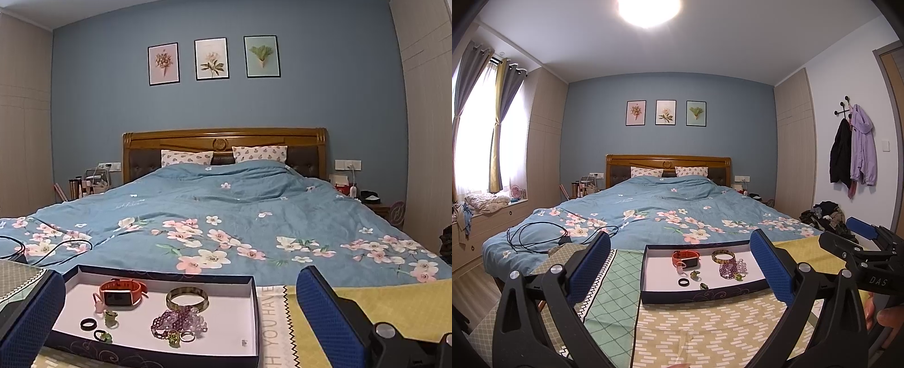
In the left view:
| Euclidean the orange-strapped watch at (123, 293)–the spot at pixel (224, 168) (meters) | 1.84 |
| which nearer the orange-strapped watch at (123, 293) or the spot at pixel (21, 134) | orange-strapped watch at (123, 293) |
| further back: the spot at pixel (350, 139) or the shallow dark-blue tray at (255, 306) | spot at pixel (350, 139) |
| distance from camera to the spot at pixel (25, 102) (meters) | 2.26 |
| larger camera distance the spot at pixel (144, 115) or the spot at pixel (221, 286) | spot at pixel (144, 115) |
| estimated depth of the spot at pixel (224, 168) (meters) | 2.19 |
